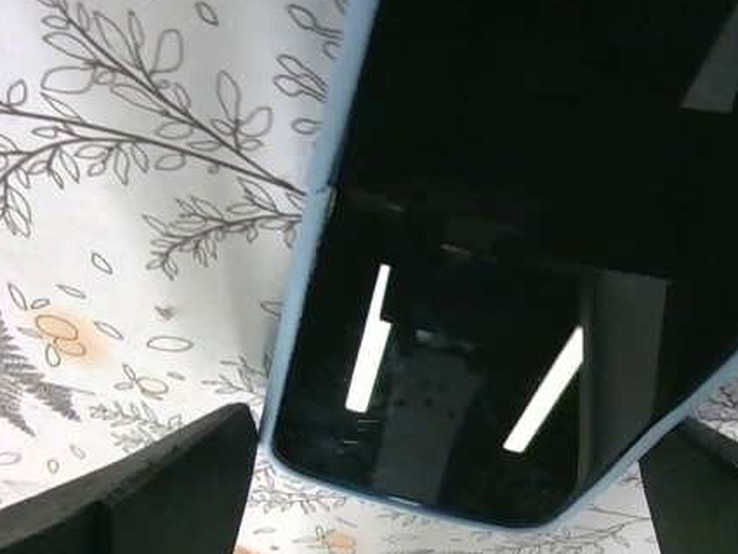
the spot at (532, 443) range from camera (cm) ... 14.1
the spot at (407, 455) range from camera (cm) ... 15.2
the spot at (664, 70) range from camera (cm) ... 8.4
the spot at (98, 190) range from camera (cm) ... 12.3
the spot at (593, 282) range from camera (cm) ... 10.9
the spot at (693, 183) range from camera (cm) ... 9.4
